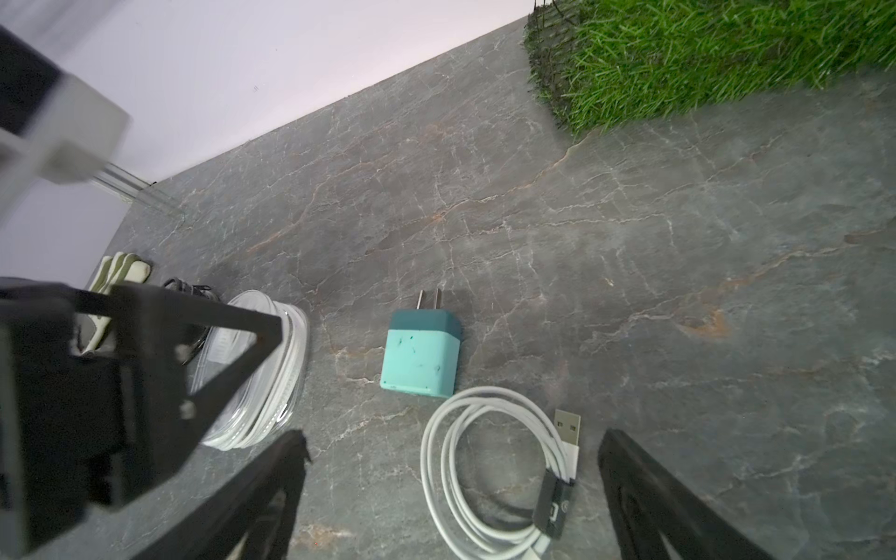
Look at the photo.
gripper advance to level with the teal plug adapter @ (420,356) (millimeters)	78
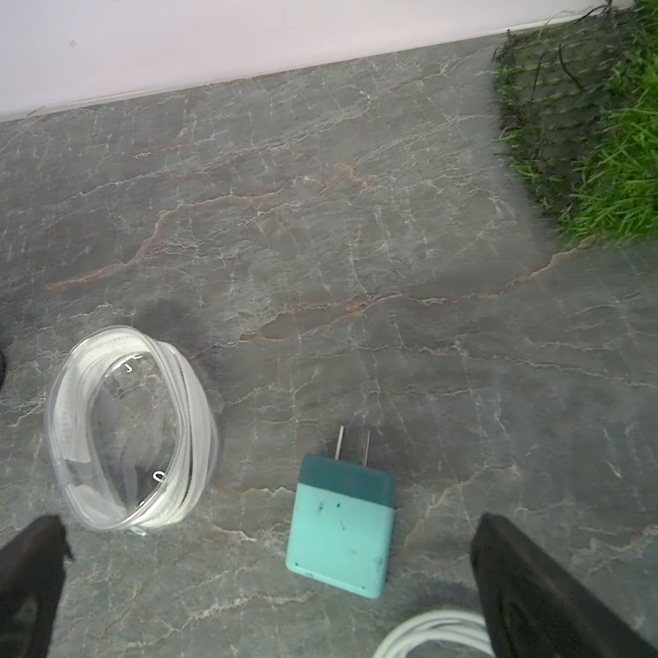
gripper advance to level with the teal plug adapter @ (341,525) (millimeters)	60
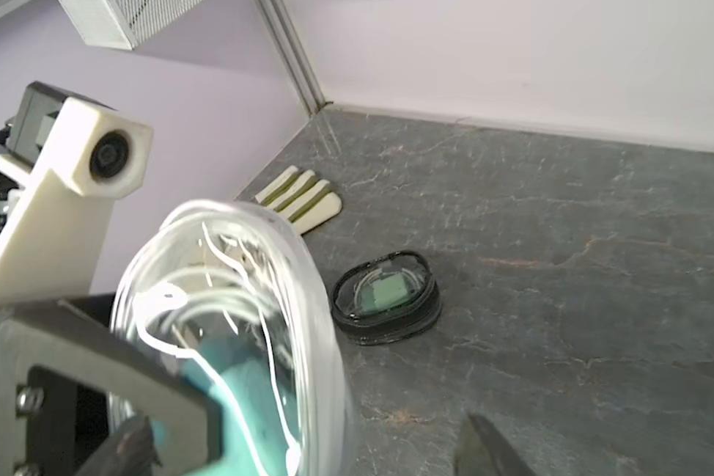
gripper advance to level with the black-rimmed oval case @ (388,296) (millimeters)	306
